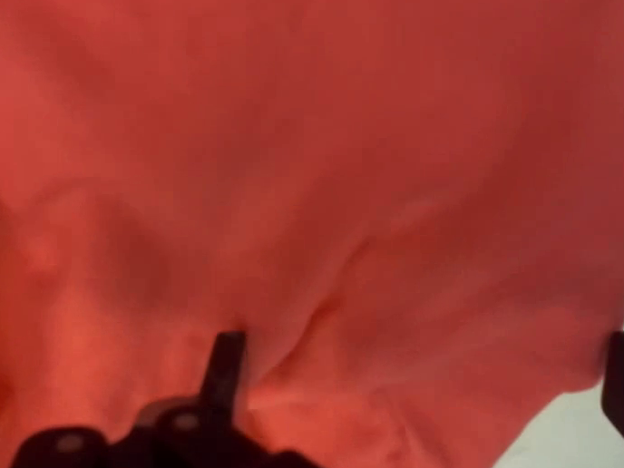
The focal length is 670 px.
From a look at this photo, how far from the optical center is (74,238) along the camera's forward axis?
15.6 cm

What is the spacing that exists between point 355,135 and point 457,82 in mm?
25

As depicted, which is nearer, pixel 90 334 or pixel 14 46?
pixel 14 46

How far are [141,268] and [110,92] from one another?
0.042 meters

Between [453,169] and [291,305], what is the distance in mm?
51

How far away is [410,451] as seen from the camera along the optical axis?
0.596ft

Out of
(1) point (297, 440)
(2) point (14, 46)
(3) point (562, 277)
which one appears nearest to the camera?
(2) point (14, 46)

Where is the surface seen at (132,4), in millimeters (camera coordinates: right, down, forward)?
(-37, -47, 139)

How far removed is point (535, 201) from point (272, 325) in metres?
0.069

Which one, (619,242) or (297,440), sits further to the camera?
(297,440)

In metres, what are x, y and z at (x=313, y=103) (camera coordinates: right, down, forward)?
(0.000, -0.029, 0.151)

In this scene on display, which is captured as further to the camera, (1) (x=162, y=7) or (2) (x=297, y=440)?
(2) (x=297, y=440)

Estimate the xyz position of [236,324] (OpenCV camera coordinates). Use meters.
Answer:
(-0.019, 0.023, 0.166)

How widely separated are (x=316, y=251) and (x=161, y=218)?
0.038 metres

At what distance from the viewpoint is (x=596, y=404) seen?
197 mm

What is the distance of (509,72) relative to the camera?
148mm

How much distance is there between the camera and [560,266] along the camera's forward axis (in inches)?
6.23

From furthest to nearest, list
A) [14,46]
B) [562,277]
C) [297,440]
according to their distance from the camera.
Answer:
[297,440]
[562,277]
[14,46]

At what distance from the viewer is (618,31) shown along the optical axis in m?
0.143

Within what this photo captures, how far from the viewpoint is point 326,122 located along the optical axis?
0.152 m

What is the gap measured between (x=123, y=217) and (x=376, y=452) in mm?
94

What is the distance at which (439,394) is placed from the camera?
17.8cm

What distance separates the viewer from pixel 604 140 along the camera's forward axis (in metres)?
0.147
